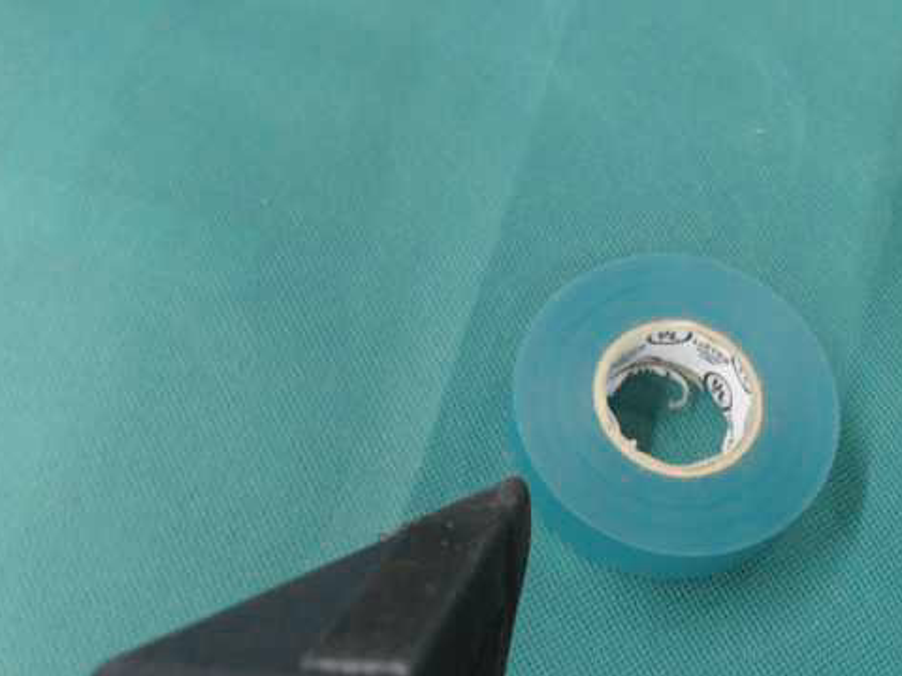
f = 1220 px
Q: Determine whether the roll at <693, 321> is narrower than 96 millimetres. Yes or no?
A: yes
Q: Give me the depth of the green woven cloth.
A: ~284 millimetres
